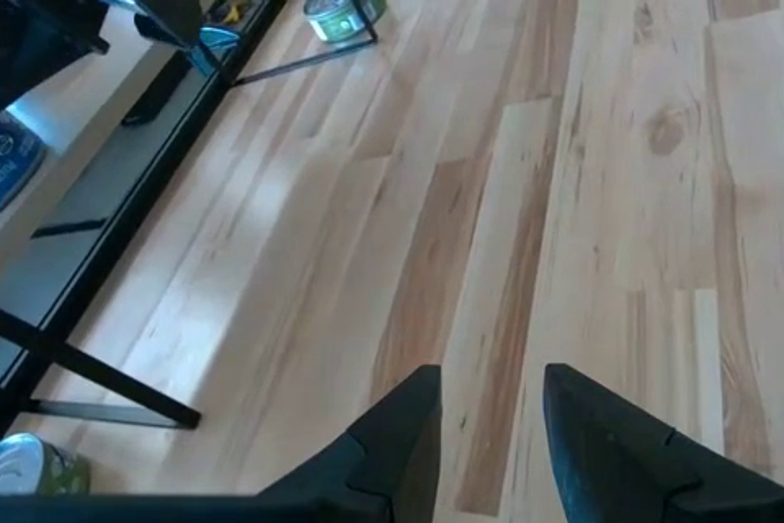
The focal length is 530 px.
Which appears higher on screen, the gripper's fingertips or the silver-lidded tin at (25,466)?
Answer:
the gripper's fingertips
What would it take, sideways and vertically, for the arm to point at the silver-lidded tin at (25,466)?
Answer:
27.3 cm to the left, 15.2 cm down
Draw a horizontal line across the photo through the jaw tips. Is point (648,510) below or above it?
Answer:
below
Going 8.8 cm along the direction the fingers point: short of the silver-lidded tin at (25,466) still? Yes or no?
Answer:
yes
